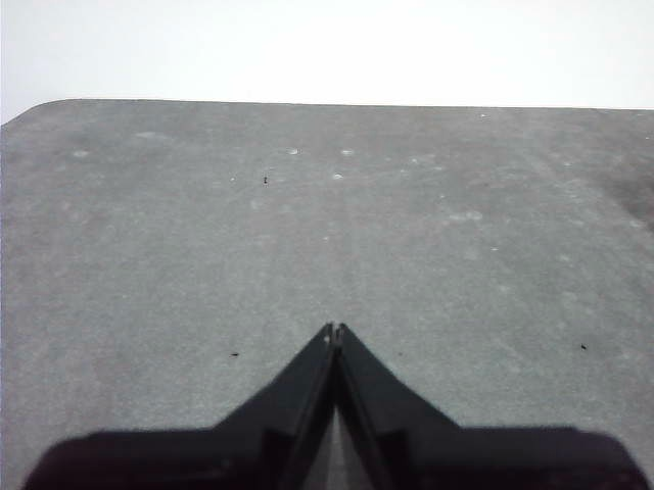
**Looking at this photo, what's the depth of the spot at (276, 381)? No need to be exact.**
10 centimetres.

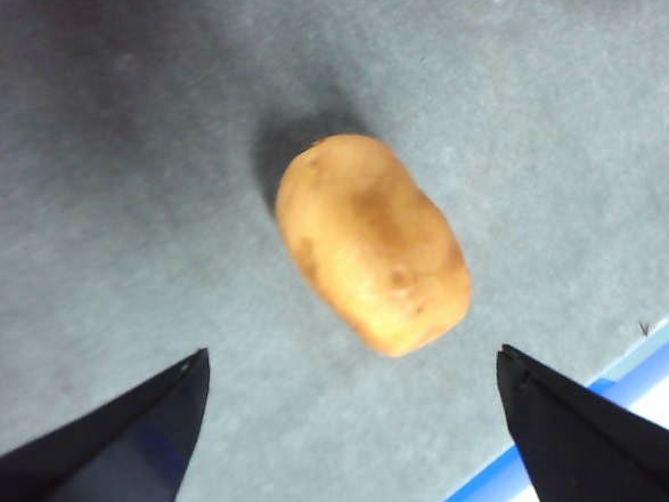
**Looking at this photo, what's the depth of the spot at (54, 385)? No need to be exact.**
21 centimetres.

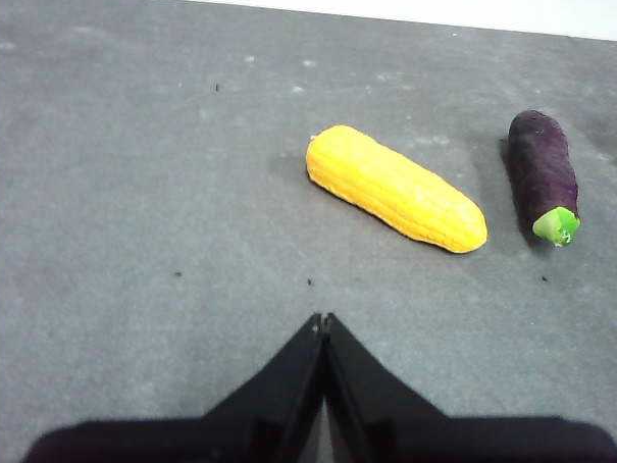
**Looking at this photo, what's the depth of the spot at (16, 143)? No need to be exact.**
33 centimetres.

